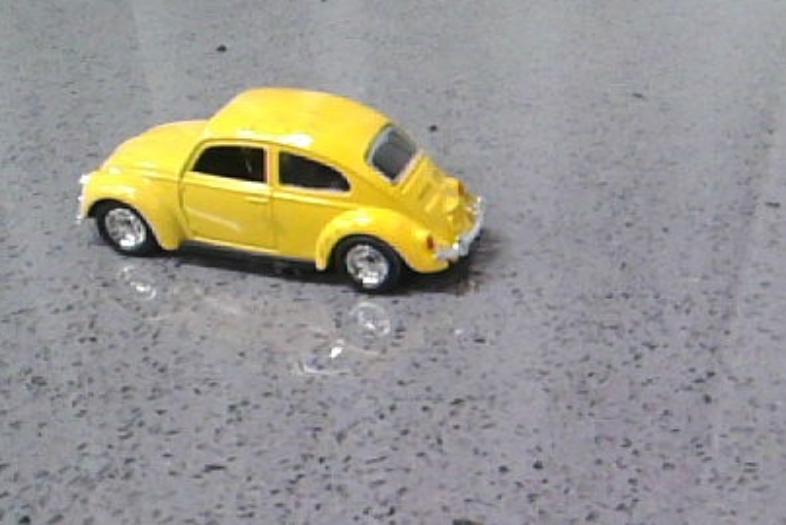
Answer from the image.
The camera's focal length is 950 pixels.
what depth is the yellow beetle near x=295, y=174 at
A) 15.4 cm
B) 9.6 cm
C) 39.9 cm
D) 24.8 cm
D
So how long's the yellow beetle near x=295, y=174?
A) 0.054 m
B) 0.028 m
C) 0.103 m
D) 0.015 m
C
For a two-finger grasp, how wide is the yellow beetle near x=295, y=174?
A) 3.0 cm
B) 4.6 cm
B
